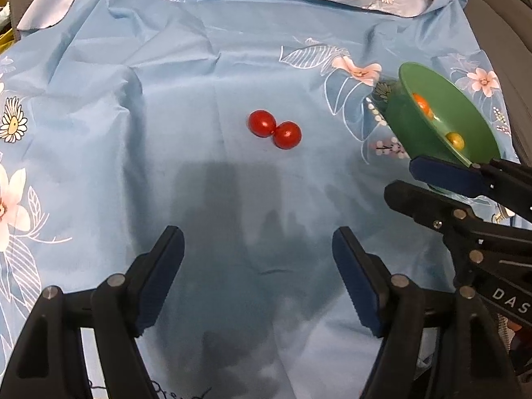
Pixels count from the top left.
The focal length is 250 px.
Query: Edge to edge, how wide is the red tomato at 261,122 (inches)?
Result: 1 in
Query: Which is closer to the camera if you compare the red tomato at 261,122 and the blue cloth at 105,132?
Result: the blue cloth
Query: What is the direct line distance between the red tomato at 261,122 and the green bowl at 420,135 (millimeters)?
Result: 174 mm
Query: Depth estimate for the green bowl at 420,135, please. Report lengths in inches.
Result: 9 in
